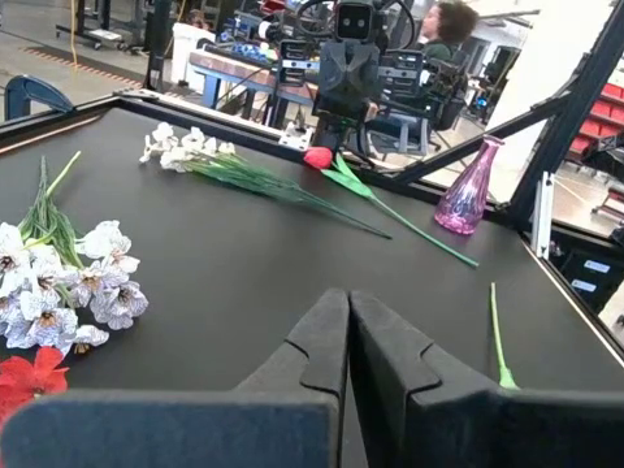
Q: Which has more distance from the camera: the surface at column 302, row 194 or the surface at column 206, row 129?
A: The surface at column 206, row 129 is farther.
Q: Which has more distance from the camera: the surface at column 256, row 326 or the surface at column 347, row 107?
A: The surface at column 347, row 107 is farther.
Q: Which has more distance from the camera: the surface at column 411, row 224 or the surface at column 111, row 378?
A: The surface at column 411, row 224 is farther.
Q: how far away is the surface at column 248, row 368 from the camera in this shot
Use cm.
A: That's 29.7 centimetres.
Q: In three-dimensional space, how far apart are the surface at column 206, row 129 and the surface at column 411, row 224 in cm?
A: Approximately 38.2 centimetres.
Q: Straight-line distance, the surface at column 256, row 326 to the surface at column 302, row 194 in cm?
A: The distance is about 29.1 centimetres.
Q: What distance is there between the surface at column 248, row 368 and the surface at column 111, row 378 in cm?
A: Roughly 8.9 centimetres.
